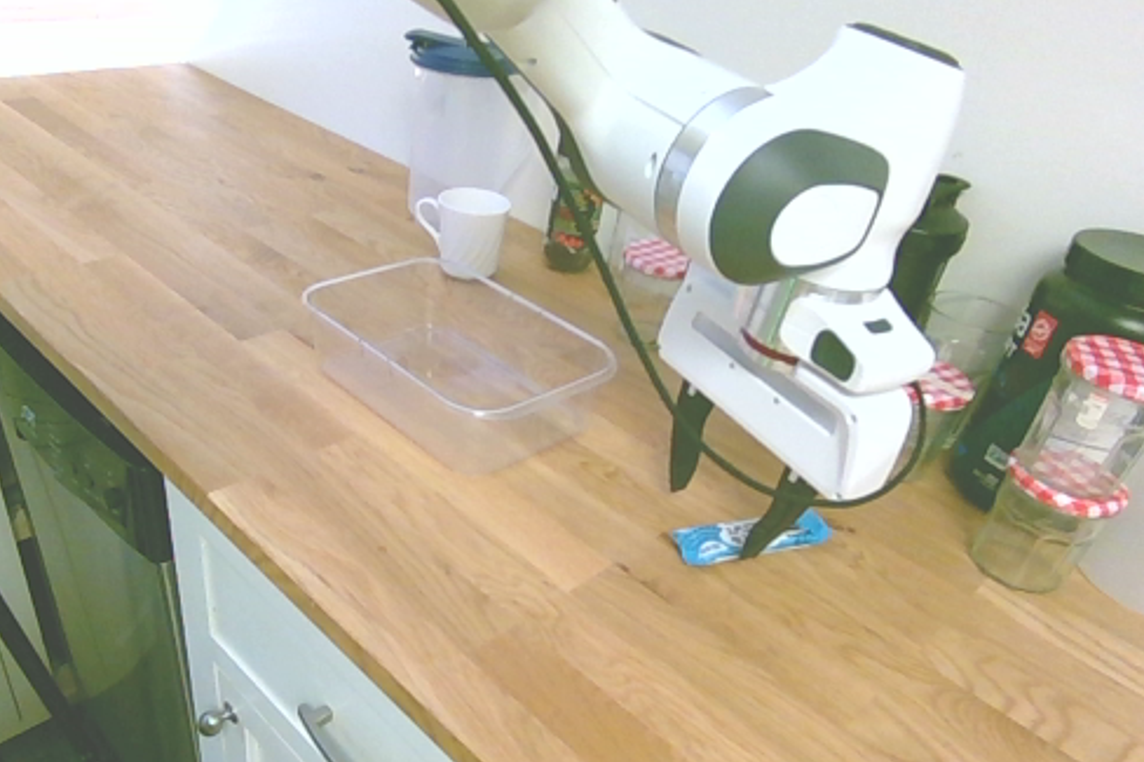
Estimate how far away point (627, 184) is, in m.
0.511
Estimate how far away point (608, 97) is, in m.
0.507
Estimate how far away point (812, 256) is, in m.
0.476
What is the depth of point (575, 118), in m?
0.515
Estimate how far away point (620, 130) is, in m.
0.506
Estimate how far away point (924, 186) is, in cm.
50.2
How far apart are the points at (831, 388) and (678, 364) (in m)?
0.146
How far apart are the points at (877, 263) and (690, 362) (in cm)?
15.9
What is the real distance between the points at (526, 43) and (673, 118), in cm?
8.7
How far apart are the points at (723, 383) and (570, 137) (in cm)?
20.6
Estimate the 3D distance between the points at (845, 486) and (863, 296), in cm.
11.5
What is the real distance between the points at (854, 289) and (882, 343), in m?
0.036
